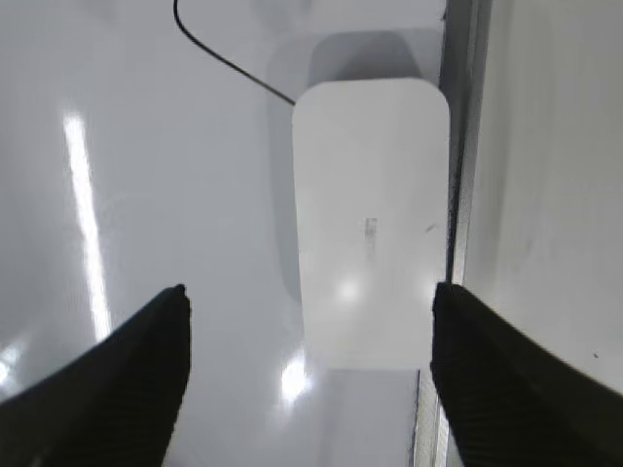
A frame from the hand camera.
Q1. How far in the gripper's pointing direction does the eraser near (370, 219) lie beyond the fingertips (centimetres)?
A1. 7.7 cm.

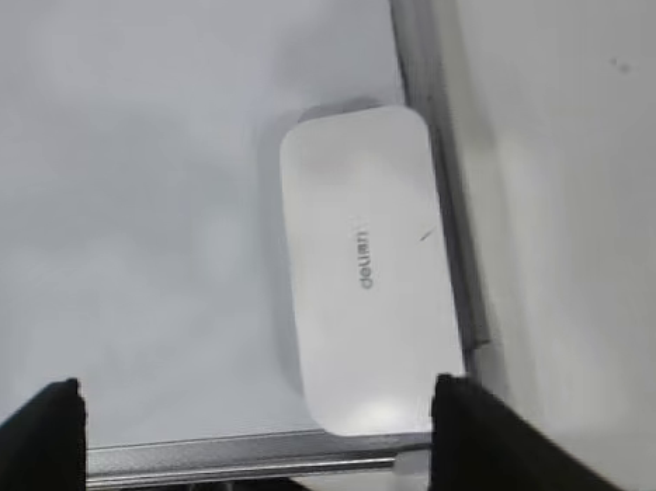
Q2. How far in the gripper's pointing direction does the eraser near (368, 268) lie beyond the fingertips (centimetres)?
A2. 14.2 cm.

